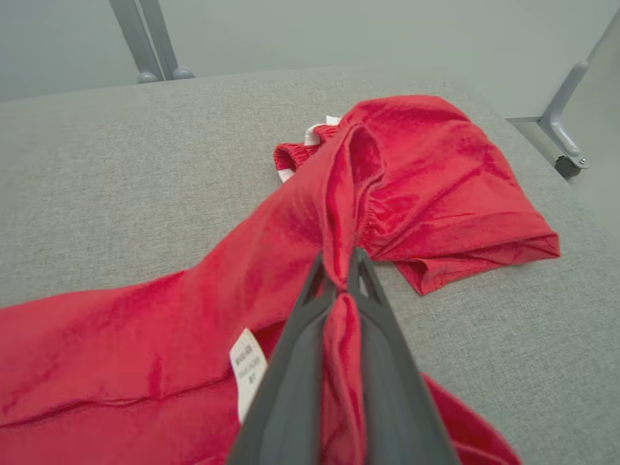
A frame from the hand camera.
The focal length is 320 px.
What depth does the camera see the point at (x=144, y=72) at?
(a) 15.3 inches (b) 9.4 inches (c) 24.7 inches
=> c
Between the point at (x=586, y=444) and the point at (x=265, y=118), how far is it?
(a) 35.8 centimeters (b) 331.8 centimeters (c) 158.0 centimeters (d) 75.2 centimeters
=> a
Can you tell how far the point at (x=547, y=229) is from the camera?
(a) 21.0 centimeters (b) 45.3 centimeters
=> a
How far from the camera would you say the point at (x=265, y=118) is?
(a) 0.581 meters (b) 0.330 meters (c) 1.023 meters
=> b
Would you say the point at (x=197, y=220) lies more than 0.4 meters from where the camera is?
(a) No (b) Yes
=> a
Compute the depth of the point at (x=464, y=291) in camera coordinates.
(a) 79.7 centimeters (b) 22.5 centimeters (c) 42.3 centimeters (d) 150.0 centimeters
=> b
